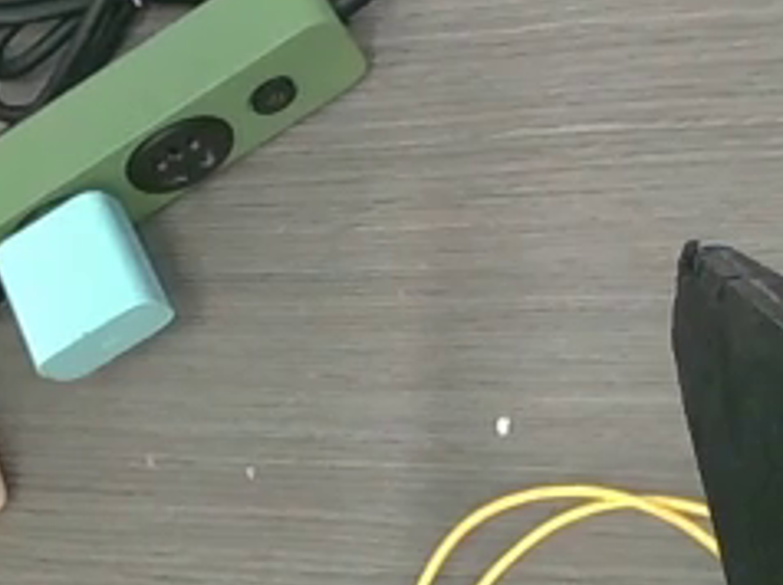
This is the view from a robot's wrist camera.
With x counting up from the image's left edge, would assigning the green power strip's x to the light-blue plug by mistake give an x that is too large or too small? too large
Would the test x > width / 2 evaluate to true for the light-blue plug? no
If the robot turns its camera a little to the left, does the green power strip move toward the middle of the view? yes
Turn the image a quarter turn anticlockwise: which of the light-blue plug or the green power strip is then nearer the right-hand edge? the light-blue plug
